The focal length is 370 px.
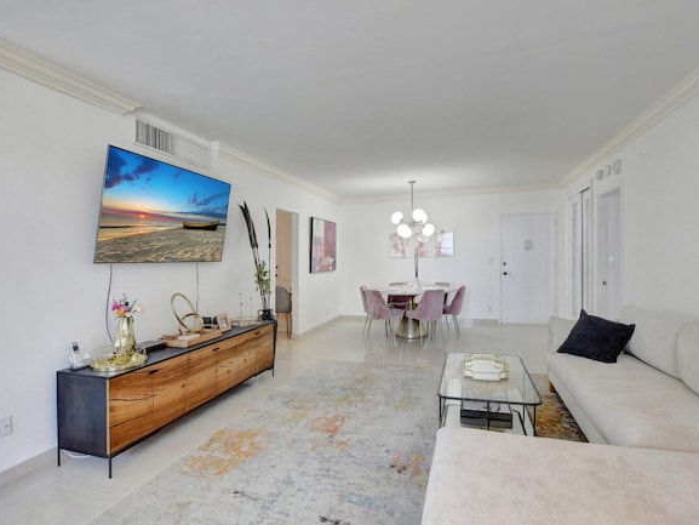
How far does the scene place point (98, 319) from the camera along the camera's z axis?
2.68 meters

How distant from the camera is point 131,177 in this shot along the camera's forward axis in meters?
2.74

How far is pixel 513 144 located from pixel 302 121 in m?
2.34

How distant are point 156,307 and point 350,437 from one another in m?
1.96

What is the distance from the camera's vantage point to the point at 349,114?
3157mm

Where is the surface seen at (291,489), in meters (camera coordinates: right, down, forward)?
(-0.31, 1.22, 2.00)

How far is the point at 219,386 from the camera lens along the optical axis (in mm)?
3156

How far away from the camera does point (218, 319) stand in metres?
3.44

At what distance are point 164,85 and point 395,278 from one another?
541cm

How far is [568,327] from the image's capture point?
3.32 m

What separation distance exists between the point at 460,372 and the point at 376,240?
4.88 metres

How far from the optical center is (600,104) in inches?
119

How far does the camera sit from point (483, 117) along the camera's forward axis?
10.6 ft

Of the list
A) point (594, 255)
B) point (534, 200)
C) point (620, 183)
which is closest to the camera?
point (620, 183)

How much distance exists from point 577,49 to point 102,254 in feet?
10.9

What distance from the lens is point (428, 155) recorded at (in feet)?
14.5

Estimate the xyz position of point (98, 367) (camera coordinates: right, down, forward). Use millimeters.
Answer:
(-1538, 647, 2295)

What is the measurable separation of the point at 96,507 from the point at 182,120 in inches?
113

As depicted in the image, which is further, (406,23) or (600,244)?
(600,244)

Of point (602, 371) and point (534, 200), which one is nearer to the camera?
point (602, 371)

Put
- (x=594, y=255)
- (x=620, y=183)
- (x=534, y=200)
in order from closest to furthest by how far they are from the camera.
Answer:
1. (x=620, y=183)
2. (x=594, y=255)
3. (x=534, y=200)

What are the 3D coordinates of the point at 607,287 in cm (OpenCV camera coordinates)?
(317, 31, 450)

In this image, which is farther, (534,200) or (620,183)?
(534,200)
